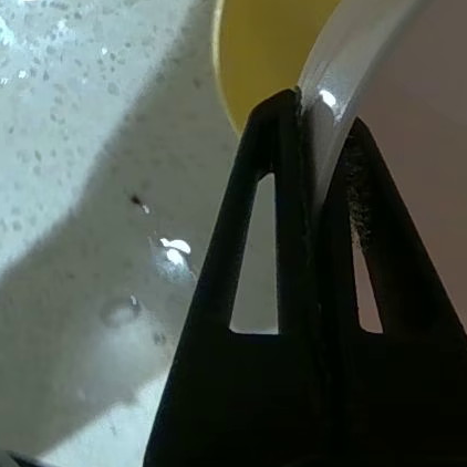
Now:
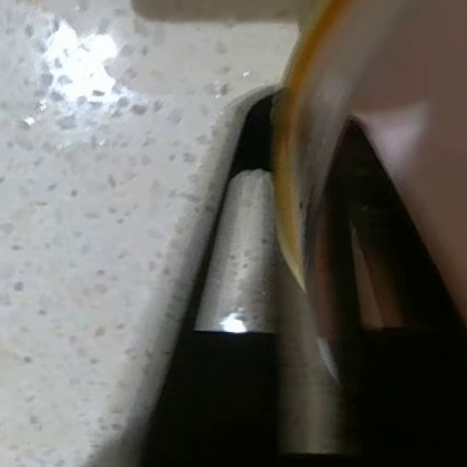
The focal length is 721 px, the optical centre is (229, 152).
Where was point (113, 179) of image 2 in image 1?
out of view
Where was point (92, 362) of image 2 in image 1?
out of view
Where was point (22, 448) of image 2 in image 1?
out of view
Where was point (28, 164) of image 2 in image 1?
out of view
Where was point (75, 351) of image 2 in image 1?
out of view
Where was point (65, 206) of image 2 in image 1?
out of view
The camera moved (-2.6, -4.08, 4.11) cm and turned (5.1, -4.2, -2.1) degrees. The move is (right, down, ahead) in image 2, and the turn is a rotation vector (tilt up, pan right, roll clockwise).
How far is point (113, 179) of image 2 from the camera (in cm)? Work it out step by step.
In image 1: out of view, so can't triangulate
Depth ≈ 19.7 cm
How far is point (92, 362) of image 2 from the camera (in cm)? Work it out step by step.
In image 1: out of view, so can't triangulate
Depth ≈ 22.7 cm
